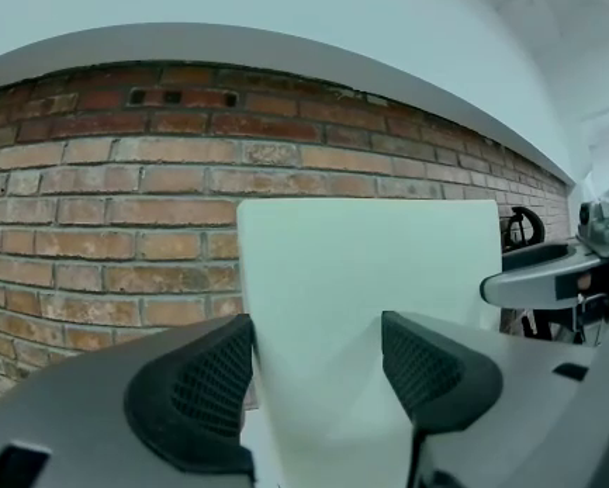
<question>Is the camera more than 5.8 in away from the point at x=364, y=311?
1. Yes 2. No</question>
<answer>2. No</answer>
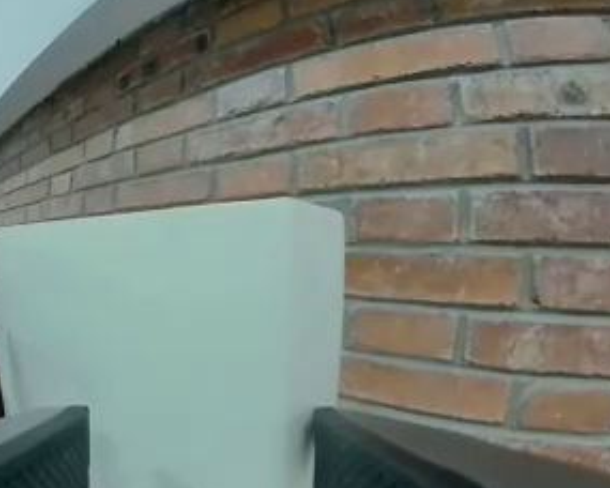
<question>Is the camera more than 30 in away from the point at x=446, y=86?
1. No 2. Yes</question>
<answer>1. No</answer>
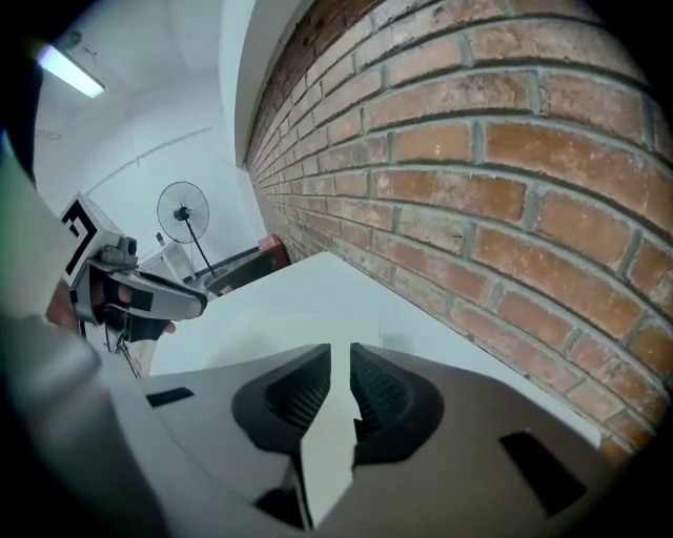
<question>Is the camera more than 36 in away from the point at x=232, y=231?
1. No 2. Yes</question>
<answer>2. Yes</answer>
